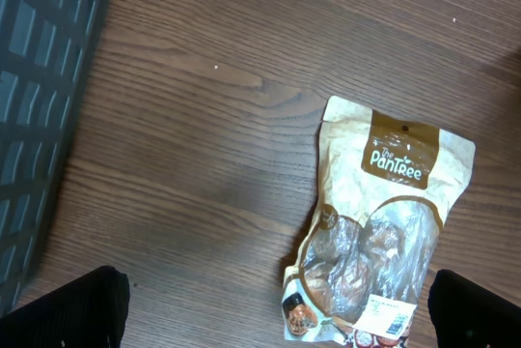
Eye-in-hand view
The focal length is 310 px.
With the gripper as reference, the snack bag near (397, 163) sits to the right.
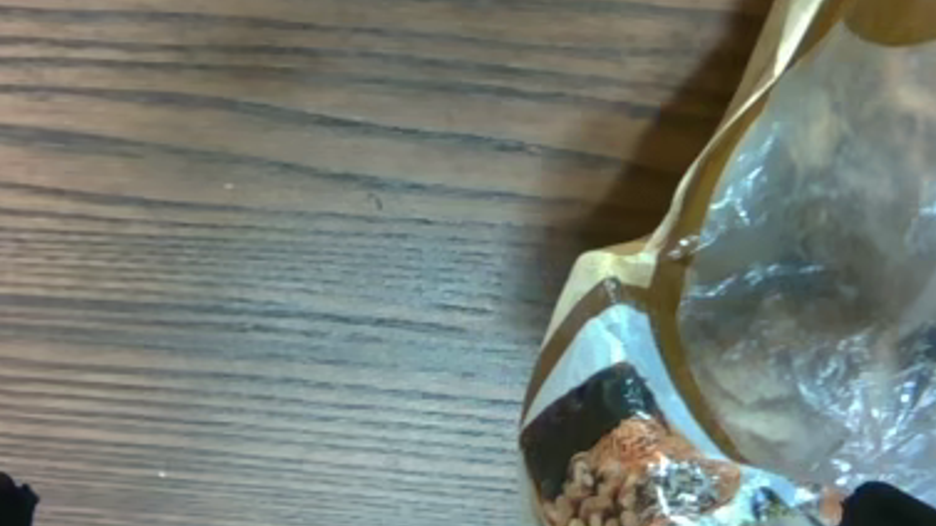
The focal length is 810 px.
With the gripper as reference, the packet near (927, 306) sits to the right.
